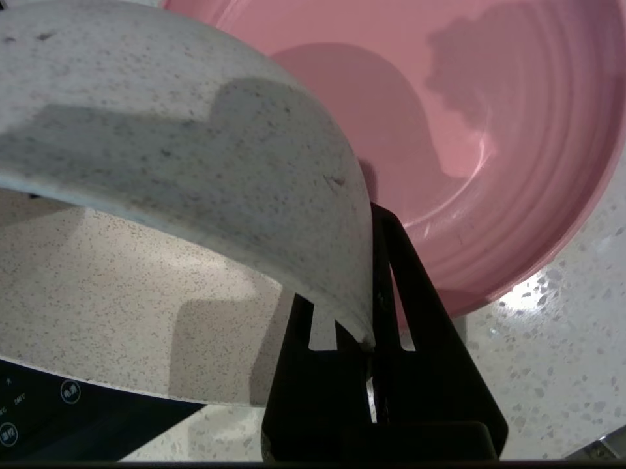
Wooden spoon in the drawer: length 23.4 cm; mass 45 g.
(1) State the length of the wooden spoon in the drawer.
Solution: The wooden spoon in the drawer is 23.4 cm long.
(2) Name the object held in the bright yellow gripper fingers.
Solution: The gripper fingers are black, not yellow; they hold a speckled, pale piece of cookware or a bowl.
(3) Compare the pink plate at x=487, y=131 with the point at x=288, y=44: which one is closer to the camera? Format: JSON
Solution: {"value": "pink plate at x=487, y=131"}
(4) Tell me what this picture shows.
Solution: A black gripper holds the edge of a pale speckled vessel near a round pink dish on a speckled light countertop, with part of a black panel at the lower left.
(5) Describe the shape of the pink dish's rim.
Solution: The pink dish's rim is round.
